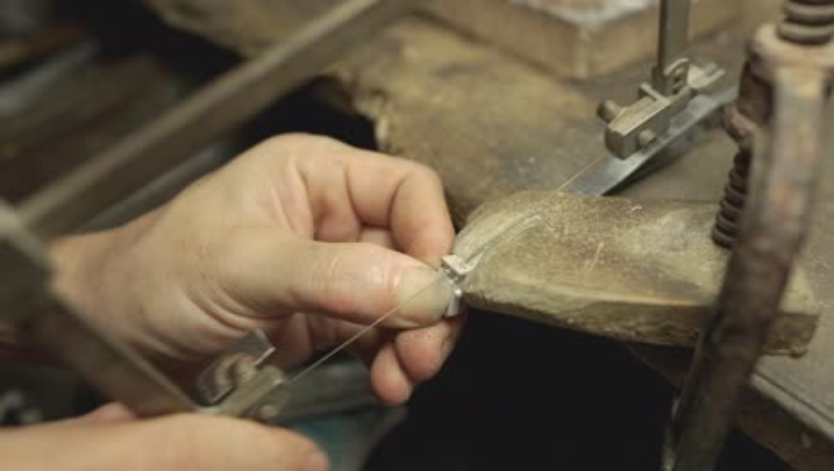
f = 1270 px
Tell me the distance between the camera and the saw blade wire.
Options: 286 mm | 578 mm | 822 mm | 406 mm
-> 406 mm
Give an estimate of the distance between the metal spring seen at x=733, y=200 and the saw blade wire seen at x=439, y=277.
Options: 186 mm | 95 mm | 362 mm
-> 95 mm
